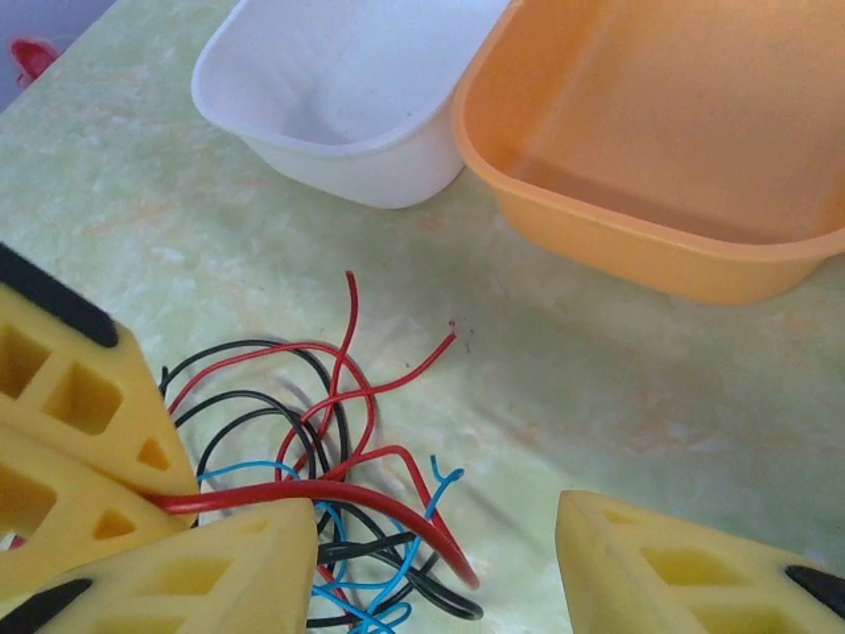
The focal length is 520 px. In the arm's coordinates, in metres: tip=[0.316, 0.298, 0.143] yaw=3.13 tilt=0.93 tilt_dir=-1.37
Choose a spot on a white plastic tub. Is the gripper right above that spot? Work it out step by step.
White plastic tub: pixel (336, 89)
Spot straight below the gripper: (525, 548)
Gap right in the image ≈ -0.093 m
Gap up in the image ≈ 0.278 m
Image right, in the arm's axes = (cos(yaw), sin(yaw)) = (cos(3.13), sin(3.13)) = (-1.000, 0.012)
Image up, in the arm's axes = (-sin(yaw), cos(yaw)) = (-0.012, -1.000)
Move = gap right × image right + gap up × image up = -0.093 × (-1.000, 0.012) + 0.278 × (-0.012, -1.000) = (0.090, -0.279) m
New position = tip + move = (0.316, 0.298) + (0.090, -0.279) = (0.406, 0.019) m
Distance to move = √(0.090² + (-0.279)²) = 0.293 m
Lined up (within 0.02 m)? 0.293 ≥ 0.02, so no
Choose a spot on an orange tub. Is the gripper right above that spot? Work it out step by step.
Orange tub: pixel (655, 139)
Spot straight below the gripper: (525, 548)
Gap right in the image ≈ 0.084 m
Gap up in the image ≈ 0.182 m
Image right, in the arm's axes = (cos(yaw), sin(yaw)) = (cos(3.13), sin(3.13)) = (-1.000, 0.012)
Image up, in the arm's axes = (-sin(yaw), cos(yaw)) = (-0.012, -1.000)
Move = gap right × image right + gap up × image up = 0.084 × (-1.000, 0.012) + 0.182 × (-0.012, -1.000) = (-0.086, -0.181) m
New position = tip + move = (0.316, 0.298) + (-0.086, -0.181) = (0.230, 0.117) m
Distance to move = √((-0.086)² + (-0.181)²) = 0.200 m
Lined up (within 0.02 m)? 0.200 ≥ 0.02, so no
